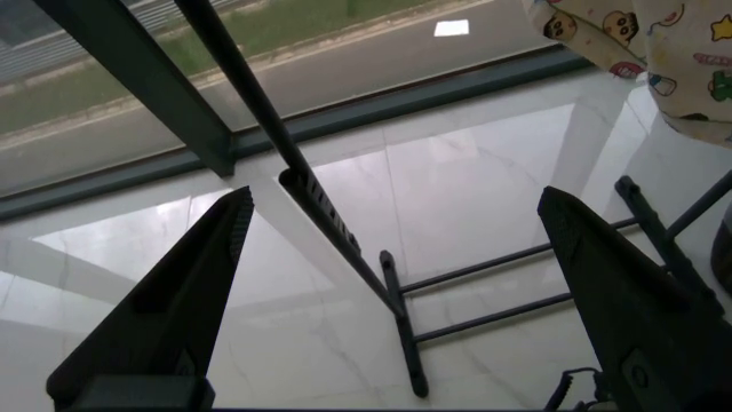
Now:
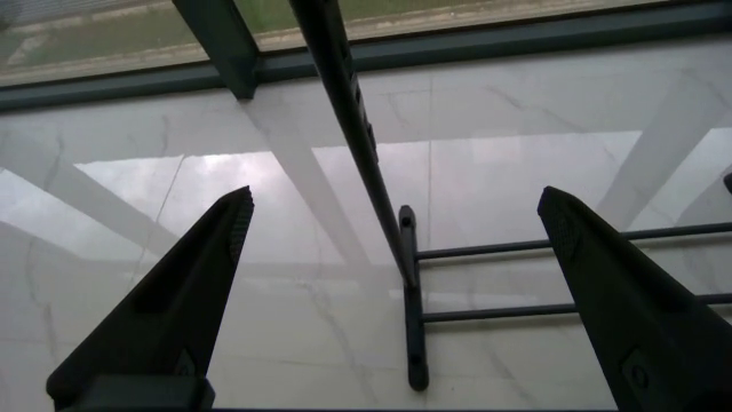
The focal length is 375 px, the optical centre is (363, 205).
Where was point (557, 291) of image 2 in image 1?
[511, 297]
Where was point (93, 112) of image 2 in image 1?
[85, 206]
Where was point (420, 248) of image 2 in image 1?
[402, 284]
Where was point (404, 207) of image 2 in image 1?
[382, 252]
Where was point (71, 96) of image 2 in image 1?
[64, 198]
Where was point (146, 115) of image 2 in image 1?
[138, 201]
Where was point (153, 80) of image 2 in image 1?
[140, 172]
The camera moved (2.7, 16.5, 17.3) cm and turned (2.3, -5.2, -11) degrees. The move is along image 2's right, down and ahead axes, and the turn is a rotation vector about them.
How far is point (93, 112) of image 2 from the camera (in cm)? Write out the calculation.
In image 1: (85, 206)
Lens distortion: small
Corrected for the turn = (85, 206) rotated by (-2.3, 5.2, 11) degrees = (138, 174)
Shift in y = 174 − 112 = 62 px
Pixels from centre = 174 − 205 = -31 px
Depth = (focal length × move down − pixels from centre × move ahead) / shift = (375 × 16.5 − (-31) × 17.3) / 62 = (6187.5 − (-536.3)) / 62 = 6723.8 / 62 = 108.4 cm
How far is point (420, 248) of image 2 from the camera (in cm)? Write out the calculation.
In image 1: (402, 284)
Lens distortion: small
Corrected for the turn = (402, 284) rotated by (-2.3, 5.2, 11) degrees = (419, 310)
Shift in y = 310 − 248 = 62 px
Pixels from centre = 310 − 205 = 105 px
Depth = (focal length × move down − pixels from centre × move ahead) / shift = (375 × 16.5 − 105 × 17.3) / 62 = (6187.5 − 1816.5) / 62 = 4371 / 62 = 70.5 cm
